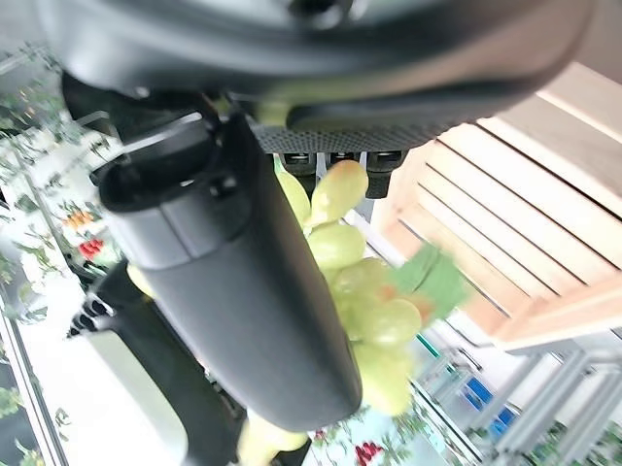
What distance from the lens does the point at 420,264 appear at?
145 millimetres

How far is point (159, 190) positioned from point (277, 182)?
22 mm

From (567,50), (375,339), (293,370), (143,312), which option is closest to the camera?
(567,50)

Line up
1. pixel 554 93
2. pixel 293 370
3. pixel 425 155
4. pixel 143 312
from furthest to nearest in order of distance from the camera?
pixel 425 155
pixel 554 93
pixel 143 312
pixel 293 370

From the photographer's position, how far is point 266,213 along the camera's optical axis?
55 millimetres

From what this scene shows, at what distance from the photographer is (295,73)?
44 millimetres

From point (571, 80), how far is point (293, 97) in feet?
1.24

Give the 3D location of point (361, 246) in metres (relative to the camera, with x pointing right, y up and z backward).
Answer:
(0.021, -0.001, -0.118)

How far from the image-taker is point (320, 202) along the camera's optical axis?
0.12m

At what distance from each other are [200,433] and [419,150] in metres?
0.44

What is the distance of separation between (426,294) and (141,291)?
5.59 inches

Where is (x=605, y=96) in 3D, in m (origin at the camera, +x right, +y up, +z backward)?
(0.283, 0.139, -0.272)

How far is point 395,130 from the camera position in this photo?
0.07m

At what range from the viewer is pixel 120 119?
0.161ft

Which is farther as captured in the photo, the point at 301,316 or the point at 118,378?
the point at 118,378

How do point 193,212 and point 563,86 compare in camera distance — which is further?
point 563,86

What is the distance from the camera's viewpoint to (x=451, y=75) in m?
0.04

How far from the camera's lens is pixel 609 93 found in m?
0.27

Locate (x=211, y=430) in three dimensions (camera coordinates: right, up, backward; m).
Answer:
(-0.048, -0.093, -0.144)

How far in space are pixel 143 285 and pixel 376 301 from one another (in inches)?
4.69

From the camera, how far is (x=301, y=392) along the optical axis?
0.242ft

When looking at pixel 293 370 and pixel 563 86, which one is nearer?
pixel 293 370
